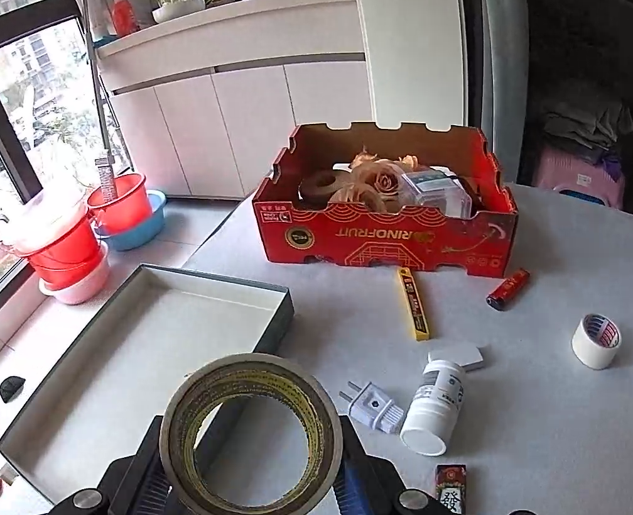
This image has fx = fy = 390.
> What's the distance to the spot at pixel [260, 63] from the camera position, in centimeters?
approx. 118.1 cm
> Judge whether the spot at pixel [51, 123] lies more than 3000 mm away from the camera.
no
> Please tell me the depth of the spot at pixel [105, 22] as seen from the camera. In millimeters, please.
approx. 1317 mm
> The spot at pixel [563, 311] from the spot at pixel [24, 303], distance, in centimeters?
approx. 173.6 cm
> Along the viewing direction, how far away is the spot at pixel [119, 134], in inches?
approx. 62.4 in
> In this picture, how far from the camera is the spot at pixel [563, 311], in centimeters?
approx. 36.9 cm
